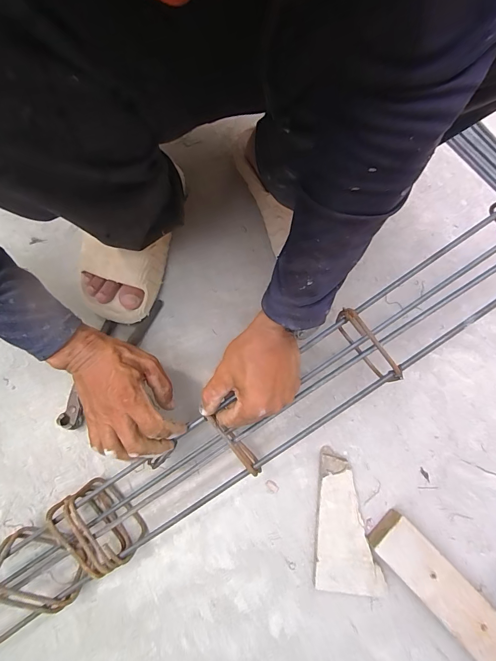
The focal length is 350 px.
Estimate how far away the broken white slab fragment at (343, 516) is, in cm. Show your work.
Edges: (330, 447), (330, 592)
True size ≈ 19.4 cm
Size in the image = 592 − 447 = 145 px
Distance = focal length × true size ÷ size in the image = 350 × 19.4 ÷ 145 = 46.8 cm
